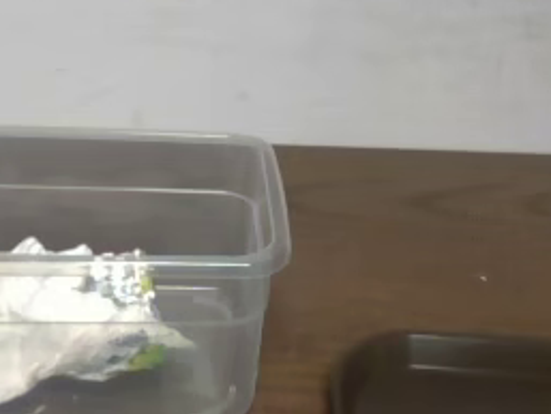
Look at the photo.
In this image, the depth of the surface at (183, 344) is roughly thirty centimetres.
The z-distance from the camera to the surface at (262, 153) is thirty-six centimetres.
In the real scene, the surface at (31, 189) and the surface at (262, 153) are separated by thirteen centimetres, point to point.
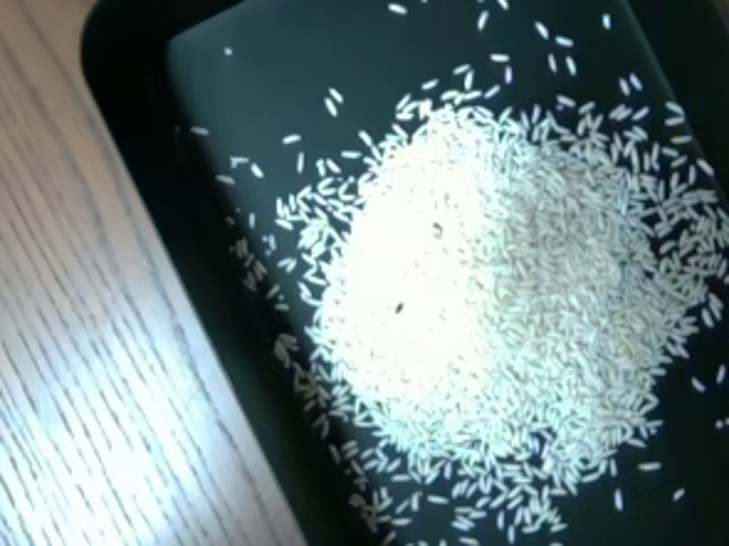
In this image, the depth of the surface at (596, 305) is roughly twenty-eight centimetres.
The z-distance from the camera to the surface at (505, 517) is twenty-nine centimetres.
In the real scene, the surface at (235, 379) and the surface at (13, 191) are separated by eleven centimetres, point to point.
